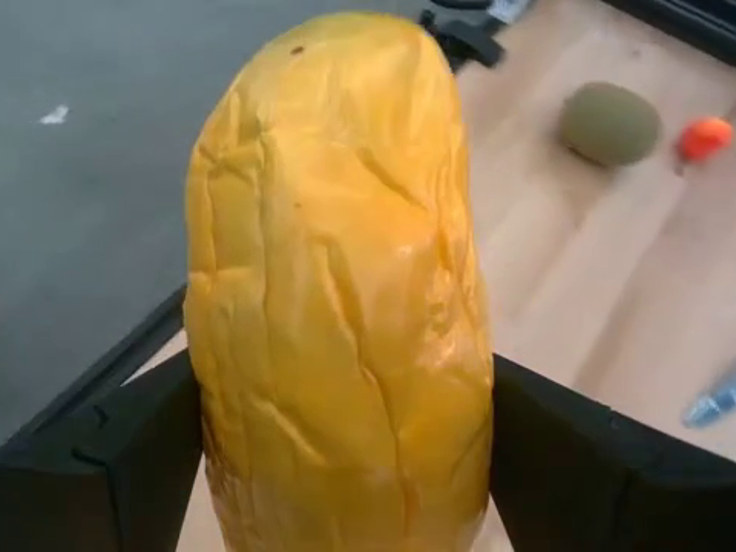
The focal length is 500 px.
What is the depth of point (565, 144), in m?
0.390
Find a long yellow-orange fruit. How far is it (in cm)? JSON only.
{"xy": [338, 312], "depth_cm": 7.4}
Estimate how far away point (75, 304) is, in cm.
119.0
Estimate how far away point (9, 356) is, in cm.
112.0
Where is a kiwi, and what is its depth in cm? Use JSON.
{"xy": [611, 120], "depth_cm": 35.4}
